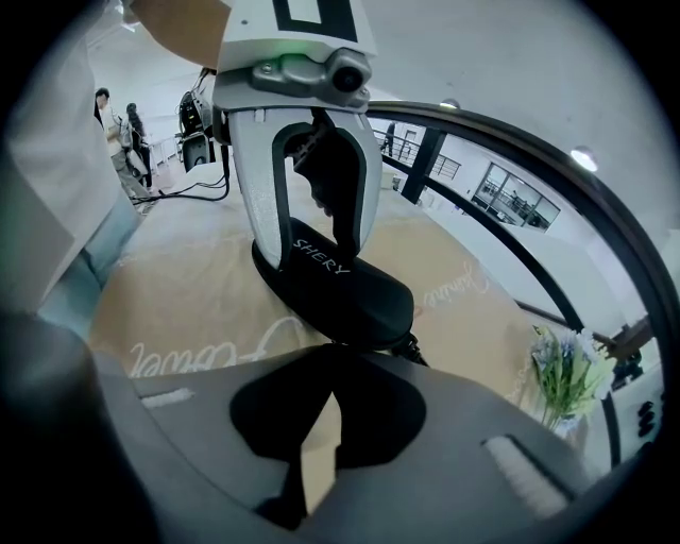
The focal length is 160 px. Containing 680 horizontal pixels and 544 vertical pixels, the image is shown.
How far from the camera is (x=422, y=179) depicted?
0.46 meters

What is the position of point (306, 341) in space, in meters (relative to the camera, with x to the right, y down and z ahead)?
(-0.026, 0.059, 0.120)

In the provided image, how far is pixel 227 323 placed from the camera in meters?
0.12

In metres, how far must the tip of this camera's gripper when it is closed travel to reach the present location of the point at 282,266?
0.06

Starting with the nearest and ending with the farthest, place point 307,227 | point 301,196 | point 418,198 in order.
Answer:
point 307,227 → point 301,196 → point 418,198

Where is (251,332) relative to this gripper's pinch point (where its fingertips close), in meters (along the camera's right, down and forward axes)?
(-0.064, 0.000, 0.010)

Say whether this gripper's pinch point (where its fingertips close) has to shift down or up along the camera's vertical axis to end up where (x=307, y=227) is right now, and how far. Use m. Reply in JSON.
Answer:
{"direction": "up", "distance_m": 0.090}

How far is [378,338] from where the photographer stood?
107 mm

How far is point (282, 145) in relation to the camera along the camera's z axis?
0.288ft

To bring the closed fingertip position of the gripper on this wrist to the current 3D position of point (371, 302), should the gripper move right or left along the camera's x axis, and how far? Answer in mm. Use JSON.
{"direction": "right", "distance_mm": 31}

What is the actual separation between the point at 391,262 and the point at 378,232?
0.228 feet

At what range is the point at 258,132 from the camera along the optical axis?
0.256ft

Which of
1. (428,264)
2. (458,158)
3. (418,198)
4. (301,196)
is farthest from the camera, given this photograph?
(458,158)

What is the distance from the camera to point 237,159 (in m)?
0.08

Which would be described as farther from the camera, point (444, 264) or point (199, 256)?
point (444, 264)

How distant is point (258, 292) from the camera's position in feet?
0.47

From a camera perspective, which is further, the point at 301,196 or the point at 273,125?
the point at 301,196

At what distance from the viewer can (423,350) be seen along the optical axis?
0.13 meters

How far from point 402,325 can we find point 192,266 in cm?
22.0

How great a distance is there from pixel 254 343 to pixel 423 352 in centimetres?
14.6

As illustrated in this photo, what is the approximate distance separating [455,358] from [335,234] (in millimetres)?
167

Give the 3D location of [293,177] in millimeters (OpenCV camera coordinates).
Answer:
(-110, -220, 357)

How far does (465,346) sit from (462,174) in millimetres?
6401

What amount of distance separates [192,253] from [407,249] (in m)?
0.29

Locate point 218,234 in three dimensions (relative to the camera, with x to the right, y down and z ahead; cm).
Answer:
(-16.4, -4.5, 18.6)

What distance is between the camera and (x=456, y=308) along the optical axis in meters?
0.17

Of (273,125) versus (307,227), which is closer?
(273,125)
